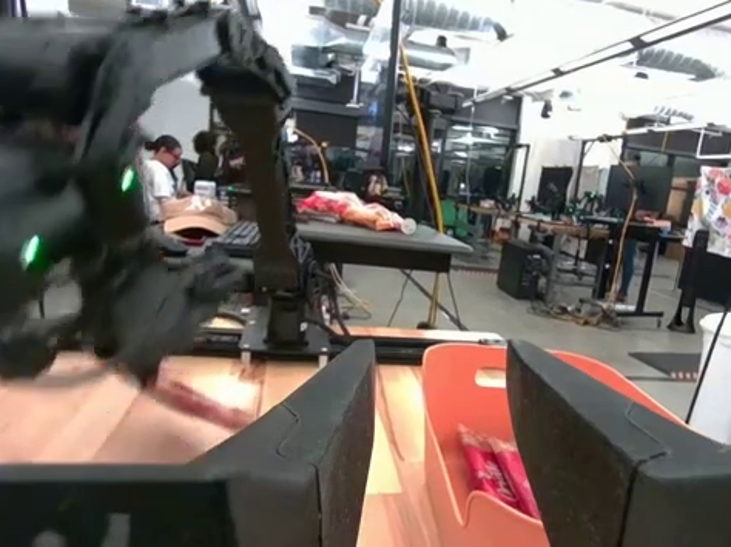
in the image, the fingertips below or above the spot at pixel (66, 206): Below.
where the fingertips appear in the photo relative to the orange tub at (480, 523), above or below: Above.
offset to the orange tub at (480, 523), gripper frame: Right: 1.3 inches, down: 6.4 inches, forward: 4.1 inches.
